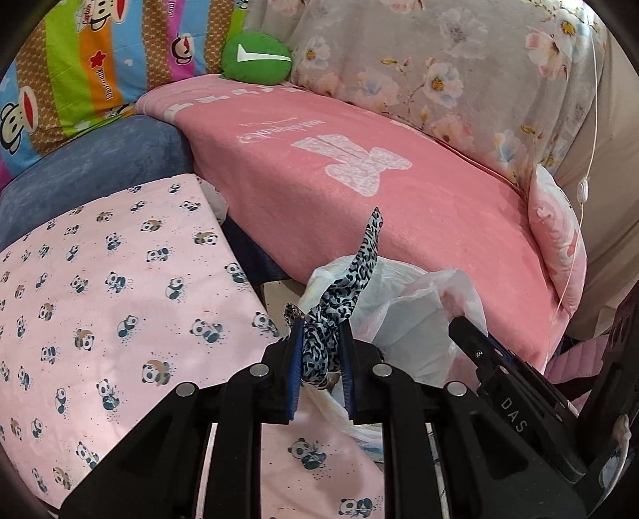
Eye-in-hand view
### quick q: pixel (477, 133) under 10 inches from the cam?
No

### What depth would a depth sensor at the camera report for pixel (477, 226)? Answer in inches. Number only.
17.9

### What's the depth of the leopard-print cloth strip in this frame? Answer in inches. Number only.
5.0

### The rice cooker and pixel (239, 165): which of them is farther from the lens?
Not visible

